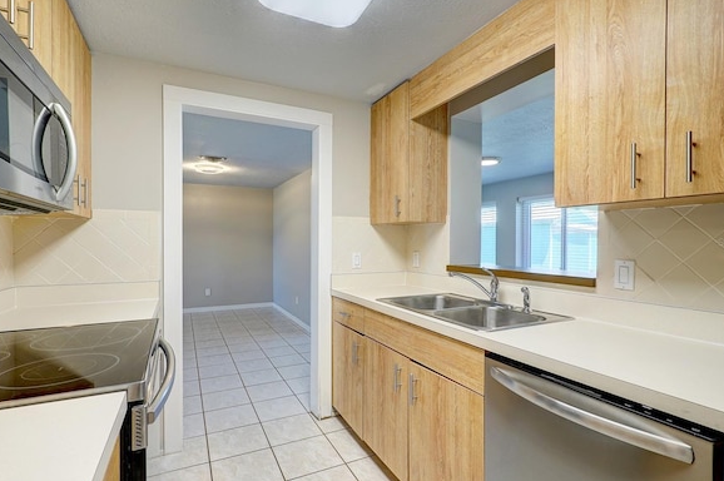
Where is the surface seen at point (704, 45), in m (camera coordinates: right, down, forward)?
(0.90, -0.51, 0.95)

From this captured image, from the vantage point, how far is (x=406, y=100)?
7.45 feet

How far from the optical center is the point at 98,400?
2.64 ft

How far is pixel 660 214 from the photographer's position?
52.0 inches

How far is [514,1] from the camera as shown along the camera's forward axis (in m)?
1.53

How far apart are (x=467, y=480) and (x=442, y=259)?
4.31ft

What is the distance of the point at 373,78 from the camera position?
2249mm

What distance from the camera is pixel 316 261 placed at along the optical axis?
2525 mm

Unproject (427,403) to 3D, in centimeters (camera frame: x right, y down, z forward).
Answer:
(28, 70, 156)

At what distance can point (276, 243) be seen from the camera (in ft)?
21.6

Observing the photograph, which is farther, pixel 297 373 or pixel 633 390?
pixel 297 373

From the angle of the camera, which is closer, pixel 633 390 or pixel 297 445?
pixel 633 390

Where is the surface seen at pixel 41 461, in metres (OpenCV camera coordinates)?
(-0.51, 0.35, 0.57)

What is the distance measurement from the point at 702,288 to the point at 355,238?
6.05 feet

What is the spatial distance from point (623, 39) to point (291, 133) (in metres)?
2.82

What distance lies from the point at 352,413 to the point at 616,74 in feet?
6.95

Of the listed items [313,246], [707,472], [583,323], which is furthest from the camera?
[313,246]

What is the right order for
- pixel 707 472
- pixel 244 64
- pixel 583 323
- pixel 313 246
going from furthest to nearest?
pixel 313 246 > pixel 244 64 > pixel 583 323 > pixel 707 472

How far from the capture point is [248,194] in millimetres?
6623

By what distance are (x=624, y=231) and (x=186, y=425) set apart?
2.70 meters

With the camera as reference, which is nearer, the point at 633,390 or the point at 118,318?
the point at 633,390

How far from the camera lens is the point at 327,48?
1901 millimetres

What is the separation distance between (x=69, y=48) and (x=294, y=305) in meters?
4.37
